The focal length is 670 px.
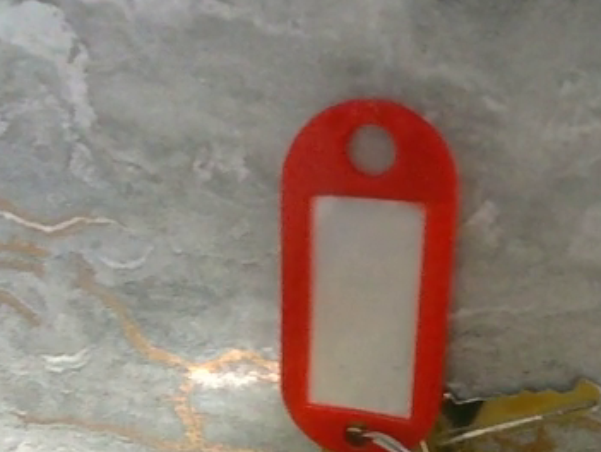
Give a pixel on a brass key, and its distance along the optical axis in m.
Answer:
(528, 411), 0.085 m

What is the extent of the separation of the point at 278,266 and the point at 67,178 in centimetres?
3.2

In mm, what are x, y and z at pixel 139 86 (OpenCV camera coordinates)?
(-20, -18, 89)

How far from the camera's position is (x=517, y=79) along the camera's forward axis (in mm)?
74

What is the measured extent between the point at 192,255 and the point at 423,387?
0.118 feet

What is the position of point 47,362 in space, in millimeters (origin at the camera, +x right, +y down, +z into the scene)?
(-39, 21, 108)

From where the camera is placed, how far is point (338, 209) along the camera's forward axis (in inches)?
3.31

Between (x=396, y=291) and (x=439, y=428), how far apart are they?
2.1 cm

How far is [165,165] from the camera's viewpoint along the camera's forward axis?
0.299 feet

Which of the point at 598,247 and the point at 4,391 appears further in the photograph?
the point at 4,391

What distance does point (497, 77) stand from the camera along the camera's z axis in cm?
7.4

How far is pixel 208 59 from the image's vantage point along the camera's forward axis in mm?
85

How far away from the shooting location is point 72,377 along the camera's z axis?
108 millimetres

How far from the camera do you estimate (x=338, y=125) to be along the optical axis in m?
0.080

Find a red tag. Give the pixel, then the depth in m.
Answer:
[365, 281], 0.086 m

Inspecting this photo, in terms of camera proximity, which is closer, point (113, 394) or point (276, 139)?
point (276, 139)

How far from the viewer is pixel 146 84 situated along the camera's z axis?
0.088m
